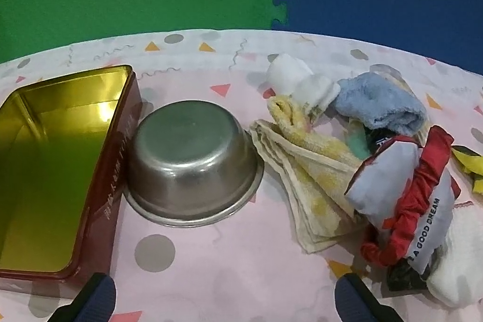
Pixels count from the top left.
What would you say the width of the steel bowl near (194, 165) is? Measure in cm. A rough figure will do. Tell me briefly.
In reality, the steel bowl near (194, 165) is 11cm wide.

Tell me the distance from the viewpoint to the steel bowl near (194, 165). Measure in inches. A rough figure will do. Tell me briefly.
The distance between the lens and the steel bowl near (194, 165) is 8in.

